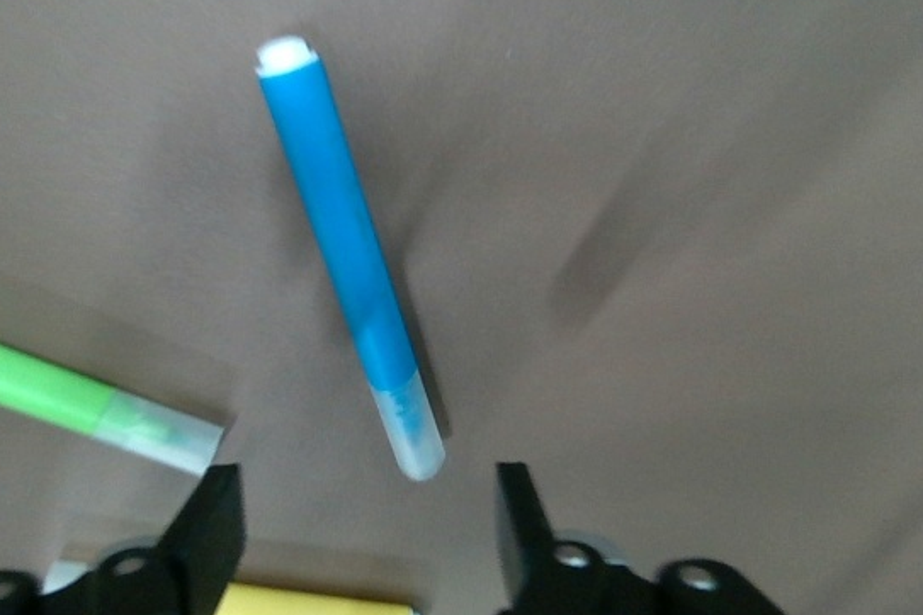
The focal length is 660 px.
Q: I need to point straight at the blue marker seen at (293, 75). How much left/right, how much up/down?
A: Left 16 mm and up 100 mm
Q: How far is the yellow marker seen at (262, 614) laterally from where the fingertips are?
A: Left 40 mm
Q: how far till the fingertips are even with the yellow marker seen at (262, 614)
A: About 55 mm
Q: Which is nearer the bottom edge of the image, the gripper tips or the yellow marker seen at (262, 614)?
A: The yellow marker seen at (262, 614)
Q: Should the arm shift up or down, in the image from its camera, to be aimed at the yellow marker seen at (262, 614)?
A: Down
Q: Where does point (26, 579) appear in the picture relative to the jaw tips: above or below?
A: Below
